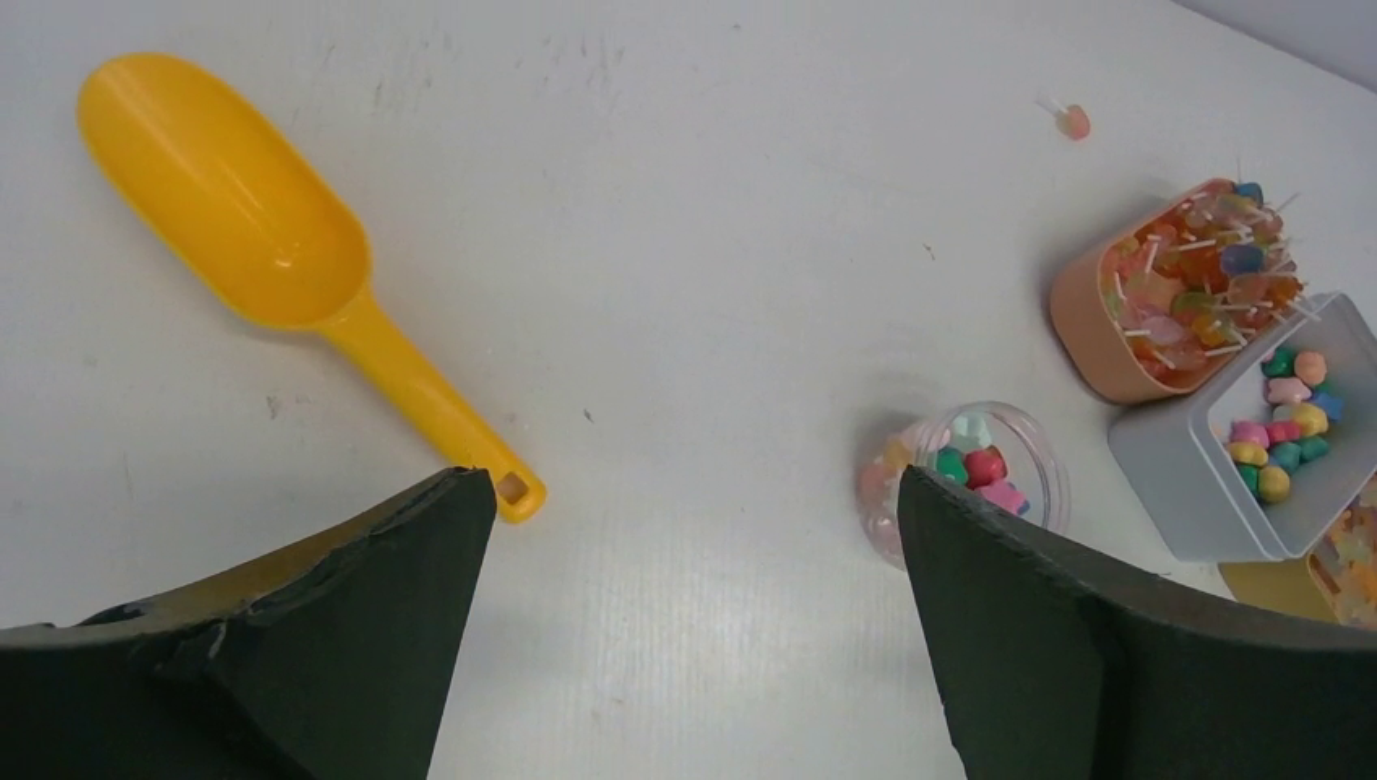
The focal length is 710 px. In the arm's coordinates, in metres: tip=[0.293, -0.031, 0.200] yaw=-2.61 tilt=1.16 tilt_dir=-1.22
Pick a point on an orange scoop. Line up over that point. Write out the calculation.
Orange scoop: pixel (244, 228)
Spot straight below the gripper: (541, 532)
Error right in the image ≈ -0.123 m
Error up in the image ≈ 0.106 m
Image right, in the arm's axes = (cos(yaw), sin(yaw)) = (cos(-2.61), sin(-2.61)) = (-0.862, -0.507)
Image up, in the arm's axes = (-sin(yaw), cos(yaw)) = (0.507, -0.862)
Move = error right × image right + error up × image up = -0.123 × (-0.862, -0.507) + 0.106 × (0.507, -0.862) = (0.160, -0.029) m
Target = tip + move = (0.293, -0.031) + (0.160, -0.029) = (0.453, -0.060) m
Length of the move = √(0.160² + (-0.029)²) = 0.163 m
Lined up to begin with (within 0.02 m)? 0.163 ≥ 0.02, so no
